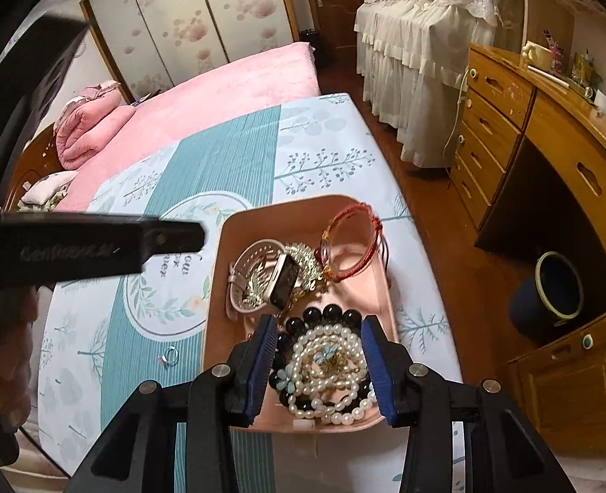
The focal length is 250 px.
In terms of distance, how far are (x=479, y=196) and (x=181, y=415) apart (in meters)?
1.038

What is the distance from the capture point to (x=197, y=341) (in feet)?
0.698

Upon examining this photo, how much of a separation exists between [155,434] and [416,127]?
1220 millimetres

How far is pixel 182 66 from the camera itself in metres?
2.039

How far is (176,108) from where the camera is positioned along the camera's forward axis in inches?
44.19

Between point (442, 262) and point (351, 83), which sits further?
point (351, 83)

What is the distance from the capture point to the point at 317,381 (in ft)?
0.524

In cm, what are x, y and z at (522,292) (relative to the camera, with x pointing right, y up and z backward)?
(76.6, -14.9, -63.1)

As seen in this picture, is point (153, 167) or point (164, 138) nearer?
point (153, 167)

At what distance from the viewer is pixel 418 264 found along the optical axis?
20.8 centimetres

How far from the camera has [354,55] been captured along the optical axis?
8.190 feet

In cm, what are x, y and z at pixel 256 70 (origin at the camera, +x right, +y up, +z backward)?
(-26.8, 96.8, -113.9)

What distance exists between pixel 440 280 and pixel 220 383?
94.9 cm

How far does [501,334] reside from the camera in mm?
668

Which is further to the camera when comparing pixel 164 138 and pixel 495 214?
pixel 164 138

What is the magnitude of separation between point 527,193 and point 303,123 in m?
0.790

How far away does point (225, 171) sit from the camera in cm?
35.4
